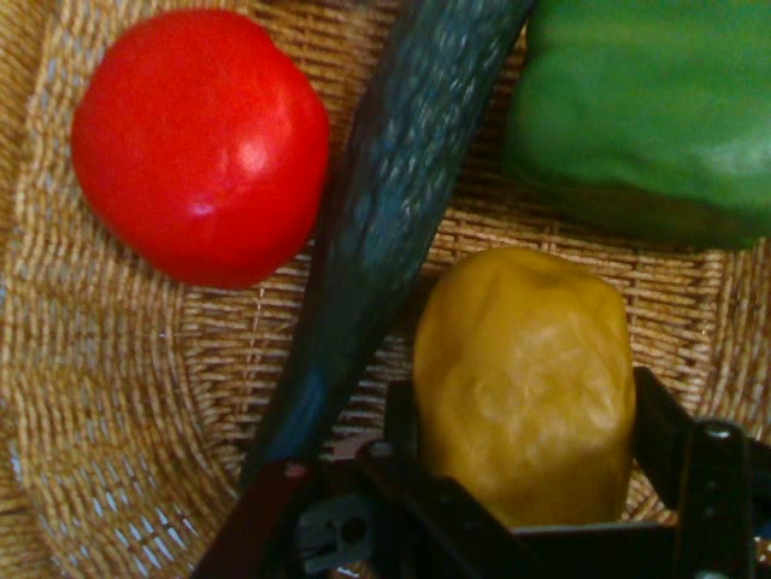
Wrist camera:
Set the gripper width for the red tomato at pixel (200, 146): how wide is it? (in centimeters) 6.7cm
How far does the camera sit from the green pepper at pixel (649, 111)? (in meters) 0.171m
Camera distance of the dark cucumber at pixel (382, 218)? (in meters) 0.189m
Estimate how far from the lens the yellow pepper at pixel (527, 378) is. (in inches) 6.2in
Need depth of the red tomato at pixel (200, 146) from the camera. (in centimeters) 18.7cm
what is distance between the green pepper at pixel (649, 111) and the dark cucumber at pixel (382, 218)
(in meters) 0.069m
